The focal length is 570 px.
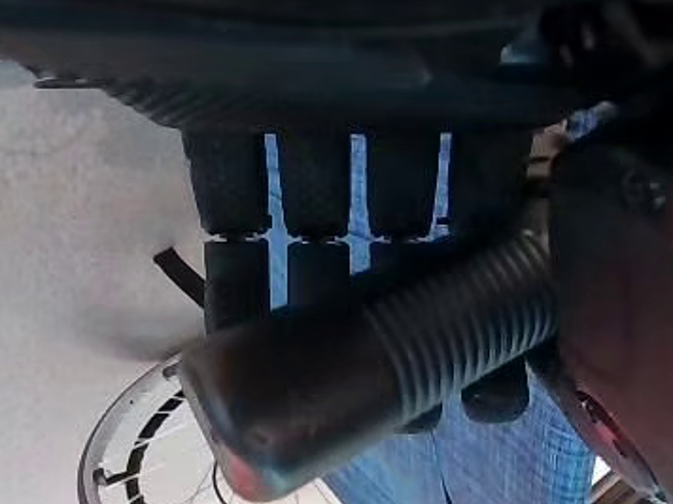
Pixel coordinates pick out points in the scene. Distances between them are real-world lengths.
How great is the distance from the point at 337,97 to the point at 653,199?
3.8cm

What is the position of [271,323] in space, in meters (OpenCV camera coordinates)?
(-0.009, 0.010, 0.080)

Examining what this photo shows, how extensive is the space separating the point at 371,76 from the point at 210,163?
0.05 meters

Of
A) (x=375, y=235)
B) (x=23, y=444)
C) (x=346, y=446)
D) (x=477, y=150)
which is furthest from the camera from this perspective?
(x=23, y=444)

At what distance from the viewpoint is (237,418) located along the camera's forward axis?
0.232 ft

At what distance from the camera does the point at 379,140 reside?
0.357ft

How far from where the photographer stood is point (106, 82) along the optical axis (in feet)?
0.21

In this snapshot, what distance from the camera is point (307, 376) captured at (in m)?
0.07

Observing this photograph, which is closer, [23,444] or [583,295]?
[583,295]

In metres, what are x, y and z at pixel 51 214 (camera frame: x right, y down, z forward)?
(-0.352, -0.043, 0.741)

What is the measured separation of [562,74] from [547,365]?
0.167ft

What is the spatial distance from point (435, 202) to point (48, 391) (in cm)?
81.5

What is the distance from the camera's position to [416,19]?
5.7 cm

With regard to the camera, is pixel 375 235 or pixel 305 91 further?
pixel 375 235

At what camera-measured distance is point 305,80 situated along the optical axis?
66 millimetres

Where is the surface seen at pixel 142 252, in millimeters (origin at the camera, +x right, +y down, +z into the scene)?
(-272, 3, 824)

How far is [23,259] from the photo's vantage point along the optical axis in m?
0.73

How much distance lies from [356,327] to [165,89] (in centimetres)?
3.8

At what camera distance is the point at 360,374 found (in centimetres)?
7.7

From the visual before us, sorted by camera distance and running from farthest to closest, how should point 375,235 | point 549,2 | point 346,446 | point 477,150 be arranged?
point 375,235
point 477,150
point 346,446
point 549,2

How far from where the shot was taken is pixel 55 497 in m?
0.83

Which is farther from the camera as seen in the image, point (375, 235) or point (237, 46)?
point (375, 235)

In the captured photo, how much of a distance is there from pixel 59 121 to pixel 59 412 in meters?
0.39
